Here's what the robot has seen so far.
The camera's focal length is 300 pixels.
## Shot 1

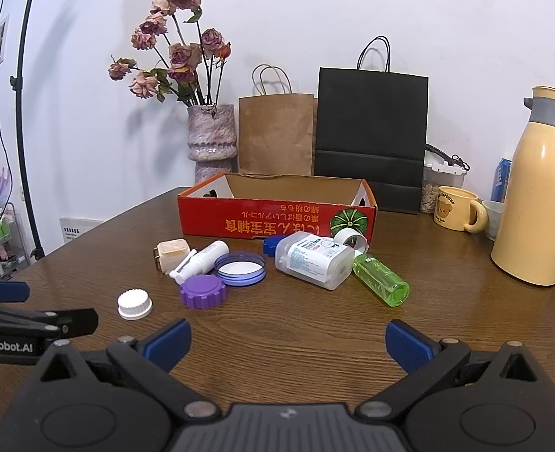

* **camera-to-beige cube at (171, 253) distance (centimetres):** 38.3
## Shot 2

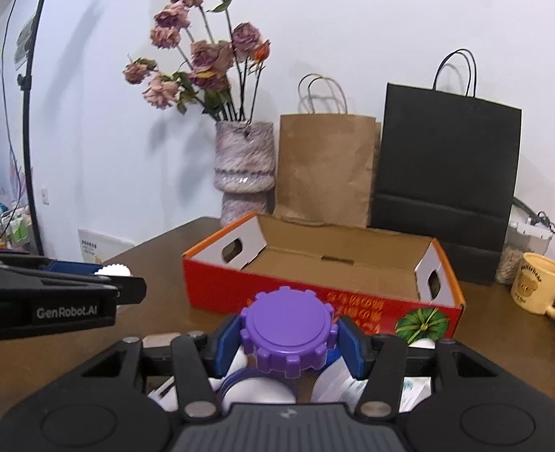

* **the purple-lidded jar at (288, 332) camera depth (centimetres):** 13.3
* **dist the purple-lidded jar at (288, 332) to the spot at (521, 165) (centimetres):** 63.7
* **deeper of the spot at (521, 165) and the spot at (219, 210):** spot at (219, 210)
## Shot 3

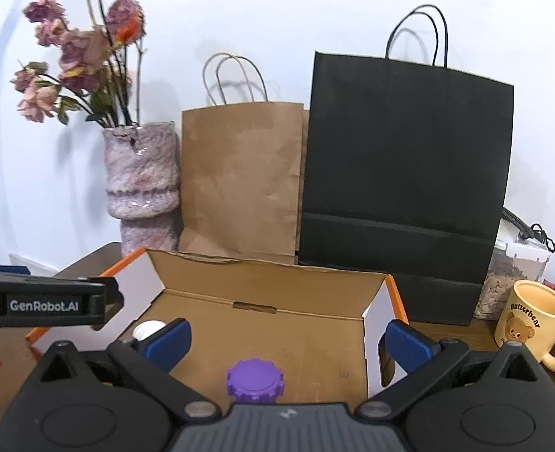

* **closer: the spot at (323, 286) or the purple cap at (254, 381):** purple cap at (254, 381)
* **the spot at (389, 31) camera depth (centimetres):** 36.6
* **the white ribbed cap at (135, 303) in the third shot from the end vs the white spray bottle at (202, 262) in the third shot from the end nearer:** white ribbed cap
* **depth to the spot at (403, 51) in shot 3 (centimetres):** 37.3
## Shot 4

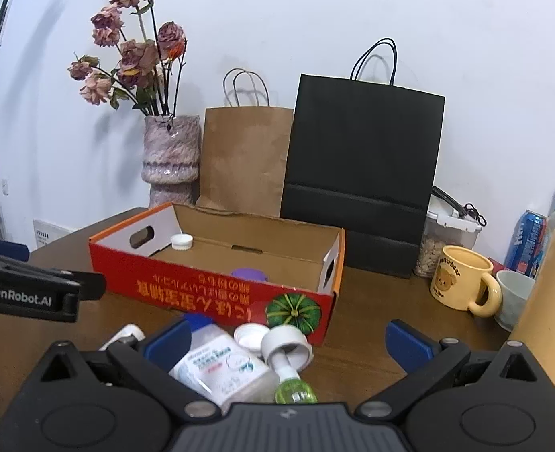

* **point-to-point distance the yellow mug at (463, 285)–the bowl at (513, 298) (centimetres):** 8.9
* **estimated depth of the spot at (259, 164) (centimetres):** 58.9
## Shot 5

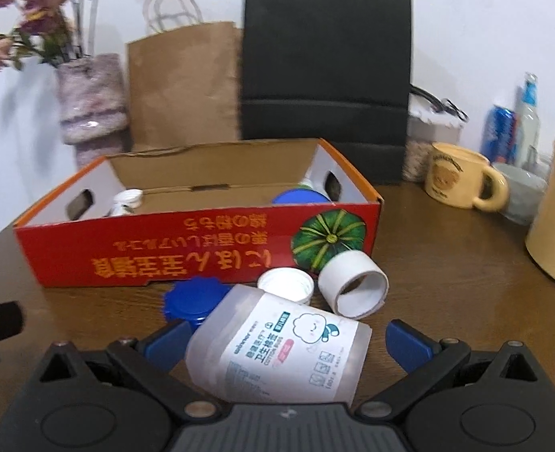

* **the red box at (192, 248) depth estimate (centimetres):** 22.4
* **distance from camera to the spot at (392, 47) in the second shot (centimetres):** 51.8
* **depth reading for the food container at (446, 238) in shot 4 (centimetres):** 47.7
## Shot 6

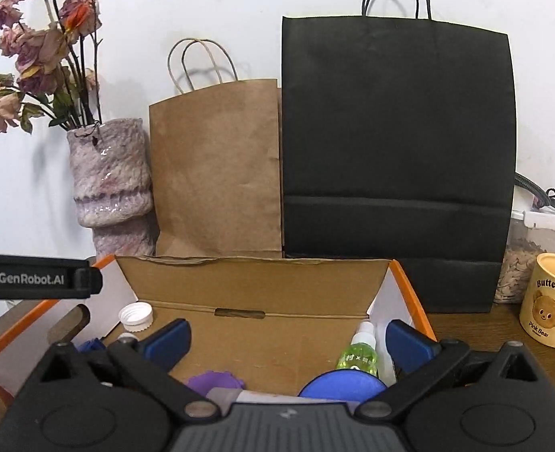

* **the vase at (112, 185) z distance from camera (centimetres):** 37.4
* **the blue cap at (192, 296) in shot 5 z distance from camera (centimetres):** 20.7
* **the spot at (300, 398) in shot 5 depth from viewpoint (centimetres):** 11.6
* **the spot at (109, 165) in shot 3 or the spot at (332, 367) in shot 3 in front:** spot at (332, 367) in shot 3
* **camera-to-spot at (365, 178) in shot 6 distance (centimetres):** 29.4
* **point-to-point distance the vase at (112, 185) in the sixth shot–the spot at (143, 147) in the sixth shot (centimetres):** 8.4
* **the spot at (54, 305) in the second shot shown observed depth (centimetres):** 9.1
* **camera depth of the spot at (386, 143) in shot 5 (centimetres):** 43.9
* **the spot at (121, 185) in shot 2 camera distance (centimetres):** 95.1
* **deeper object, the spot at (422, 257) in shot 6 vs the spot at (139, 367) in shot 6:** spot at (422, 257) in shot 6
